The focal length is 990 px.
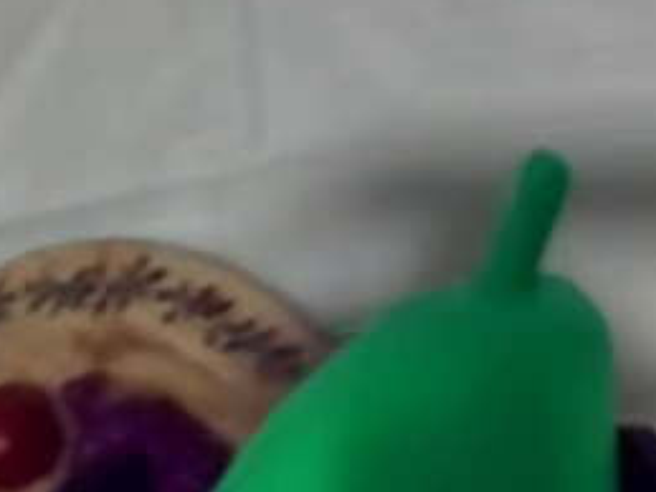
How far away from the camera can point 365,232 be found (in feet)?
1.396

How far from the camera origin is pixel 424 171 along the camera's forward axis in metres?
0.422

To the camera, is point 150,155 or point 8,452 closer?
point 8,452

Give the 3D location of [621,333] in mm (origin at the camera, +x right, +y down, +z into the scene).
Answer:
(120, 36, 392)

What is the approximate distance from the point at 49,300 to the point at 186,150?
9.5cm

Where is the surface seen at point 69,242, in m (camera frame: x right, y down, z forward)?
(-0.124, -0.002, 0.462)

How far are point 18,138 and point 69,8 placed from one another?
0.229 ft

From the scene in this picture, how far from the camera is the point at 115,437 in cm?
39.3

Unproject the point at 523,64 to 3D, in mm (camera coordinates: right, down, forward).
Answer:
(84, -79, 417)

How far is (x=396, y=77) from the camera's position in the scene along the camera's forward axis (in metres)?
0.431

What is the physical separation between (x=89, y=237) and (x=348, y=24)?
0.156 meters

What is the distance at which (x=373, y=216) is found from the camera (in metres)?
0.426

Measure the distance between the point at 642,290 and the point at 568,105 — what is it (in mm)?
85

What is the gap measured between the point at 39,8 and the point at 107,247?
137 millimetres

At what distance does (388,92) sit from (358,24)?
36mm

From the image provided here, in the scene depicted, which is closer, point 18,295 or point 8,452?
point 8,452

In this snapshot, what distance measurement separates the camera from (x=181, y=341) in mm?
433

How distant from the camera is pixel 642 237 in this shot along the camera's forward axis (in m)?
0.395

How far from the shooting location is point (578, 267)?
400 mm

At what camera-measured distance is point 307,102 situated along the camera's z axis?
17.33 inches
